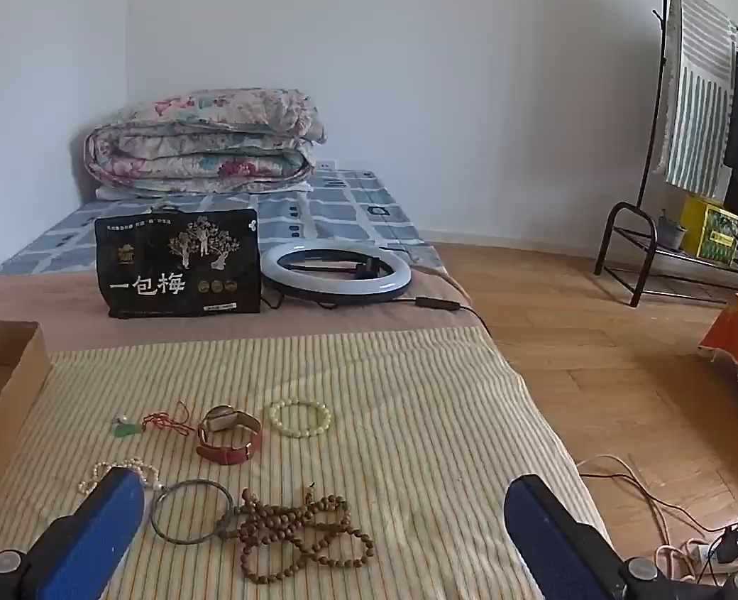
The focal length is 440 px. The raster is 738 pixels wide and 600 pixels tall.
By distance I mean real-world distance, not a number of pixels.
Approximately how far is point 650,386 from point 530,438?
3.198ft

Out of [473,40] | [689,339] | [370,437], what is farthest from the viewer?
[473,40]

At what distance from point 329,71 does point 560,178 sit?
115.5 cm

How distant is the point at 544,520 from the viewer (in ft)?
0.267

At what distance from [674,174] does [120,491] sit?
81.71 inches

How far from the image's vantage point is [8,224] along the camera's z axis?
0.773 meters

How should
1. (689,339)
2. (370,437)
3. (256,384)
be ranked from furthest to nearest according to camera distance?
1. (689,339)
2. (256,384)
3. (370,437)

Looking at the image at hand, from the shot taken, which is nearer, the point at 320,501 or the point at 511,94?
the point at 320,501

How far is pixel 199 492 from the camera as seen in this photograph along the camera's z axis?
1.052 ft

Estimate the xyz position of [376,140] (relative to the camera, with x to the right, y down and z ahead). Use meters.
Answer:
(0.042, -0.662, 1.736)

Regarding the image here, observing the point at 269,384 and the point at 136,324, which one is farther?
the point at 136,324

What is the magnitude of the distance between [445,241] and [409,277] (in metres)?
1.335

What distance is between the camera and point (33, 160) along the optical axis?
862mm

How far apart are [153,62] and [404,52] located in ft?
3.299

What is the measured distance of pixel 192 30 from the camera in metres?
1.393

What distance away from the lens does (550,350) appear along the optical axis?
4.063 feet

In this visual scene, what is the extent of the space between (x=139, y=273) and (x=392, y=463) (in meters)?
0.422

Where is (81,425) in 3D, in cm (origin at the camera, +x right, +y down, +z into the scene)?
(-29.0, 12.3, 36.0)

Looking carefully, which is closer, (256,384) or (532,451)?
(532,451)

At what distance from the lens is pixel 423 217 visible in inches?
75.68

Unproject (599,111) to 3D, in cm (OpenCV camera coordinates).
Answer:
(112.9, -92.7, 176.6)

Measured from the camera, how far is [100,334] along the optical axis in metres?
0.512

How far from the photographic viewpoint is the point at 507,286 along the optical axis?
162.7 cm
